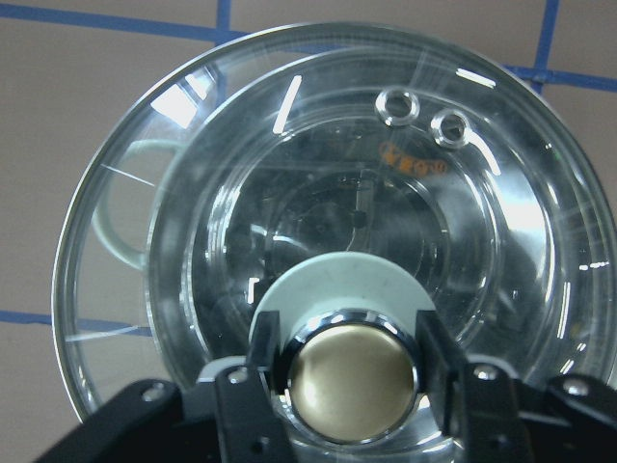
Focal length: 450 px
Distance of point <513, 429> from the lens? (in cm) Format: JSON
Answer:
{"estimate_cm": 9.0}
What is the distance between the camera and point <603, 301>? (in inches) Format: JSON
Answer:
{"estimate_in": 8.3}
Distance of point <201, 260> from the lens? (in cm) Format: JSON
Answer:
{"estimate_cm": 22.5}
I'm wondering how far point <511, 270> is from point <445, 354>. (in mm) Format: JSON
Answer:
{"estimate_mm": 128}
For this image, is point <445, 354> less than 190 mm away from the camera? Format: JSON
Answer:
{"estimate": true}
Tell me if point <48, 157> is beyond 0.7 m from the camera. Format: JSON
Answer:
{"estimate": false}
